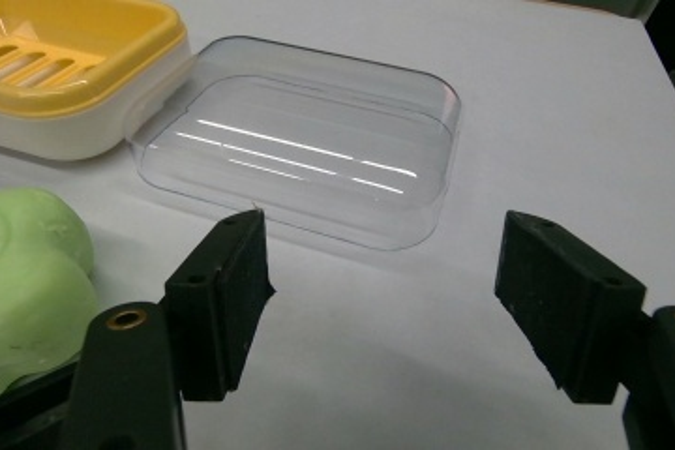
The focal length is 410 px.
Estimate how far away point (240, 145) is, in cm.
18.5
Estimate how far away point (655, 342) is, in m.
0.06
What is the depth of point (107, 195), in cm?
16.1
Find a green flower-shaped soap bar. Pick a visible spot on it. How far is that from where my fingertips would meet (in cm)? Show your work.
Where the fingertips would meet: pixel (380, 248), depth ≈ 11.2 cm
Green flower-shaped soap bar: pixel (25, 304), depth ≈ 9.5 cm
Ahead = object depth − fingertip depth = 9.5 − 11.2 = -1.7 cm
Right of the fingertips ≈ -8.4 cm
Down from the fingertips ≈ 1.2 cm
Distance = √(ahead² + right² + down²) = √((-1.7)² + (-8.4)² + 1.2²) = 8.7 cm
